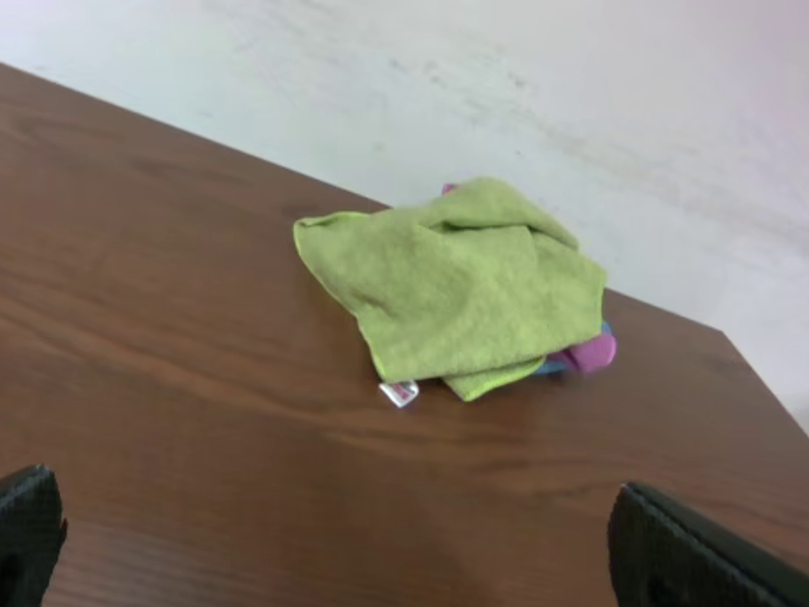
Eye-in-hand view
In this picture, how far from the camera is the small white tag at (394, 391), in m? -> 0.391 m
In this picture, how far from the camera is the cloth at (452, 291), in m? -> 0.387 m
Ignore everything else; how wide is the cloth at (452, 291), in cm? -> 19.8 cm
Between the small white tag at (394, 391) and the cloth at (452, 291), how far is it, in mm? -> 79 mm
